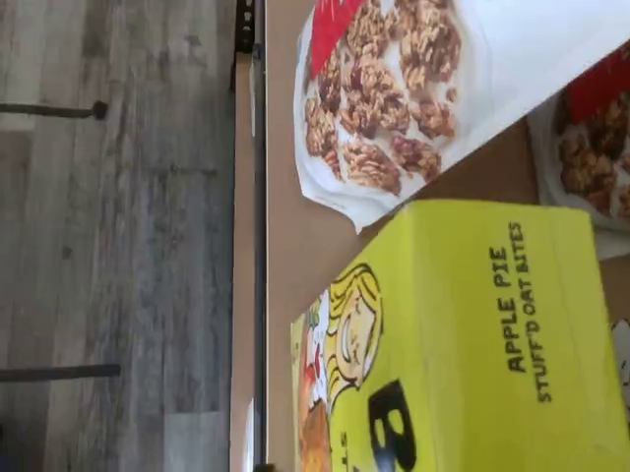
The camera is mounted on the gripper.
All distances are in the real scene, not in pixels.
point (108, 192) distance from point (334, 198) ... 841 mm
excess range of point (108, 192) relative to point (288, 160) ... 727 mm
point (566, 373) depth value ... 130 mm
